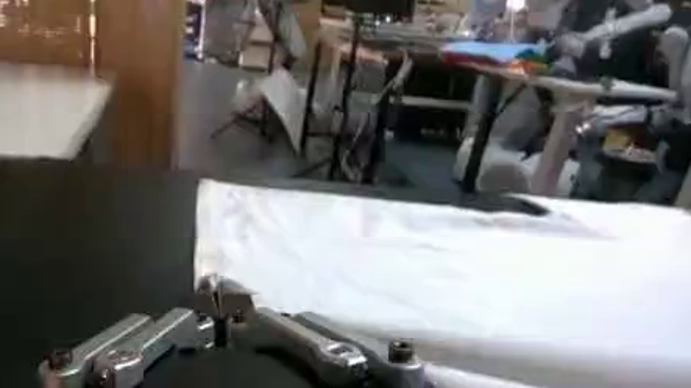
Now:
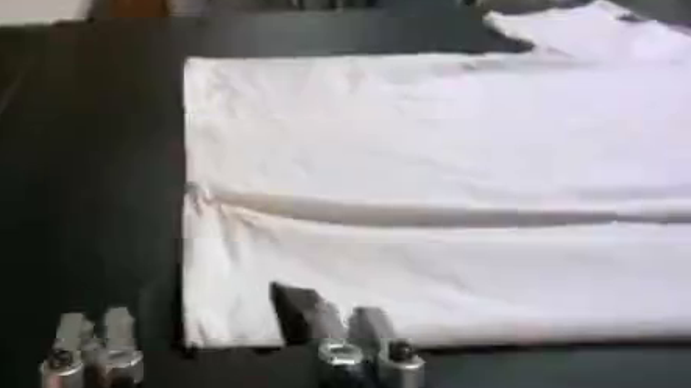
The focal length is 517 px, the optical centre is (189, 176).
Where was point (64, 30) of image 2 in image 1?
[48, 165]
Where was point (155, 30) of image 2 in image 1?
[152, 183]
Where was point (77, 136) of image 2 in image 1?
[17, 334]
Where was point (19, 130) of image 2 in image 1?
out of view
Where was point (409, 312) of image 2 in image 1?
out of view
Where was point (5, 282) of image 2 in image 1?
out of view
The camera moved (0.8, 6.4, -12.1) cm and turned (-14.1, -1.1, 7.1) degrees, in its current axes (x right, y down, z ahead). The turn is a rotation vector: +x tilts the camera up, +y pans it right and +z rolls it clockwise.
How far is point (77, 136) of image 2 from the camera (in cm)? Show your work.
Same point in image 1: (17, 334)
Lens distortion: small
Without the rotation = (17, 334) rotated by (14.1, 1.1, -7.1) degrees = (48, 220)
Shift in y = 220 - 136 = 84 px
Pixels from centre = 220 - 176 = 44 px
Depth = (focal length · move down - pixels from centre · move ahead) / shift = (517 · 6.4 - 44 · (-12.1)) / 84 = (3308.8 - (-532.4)) / 84 = 3841.2 / 84 = 45.7 cm
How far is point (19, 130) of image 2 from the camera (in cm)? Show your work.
Same point in image 1: out of view, so can't triangulate
Depth ≈ 46.0 cm
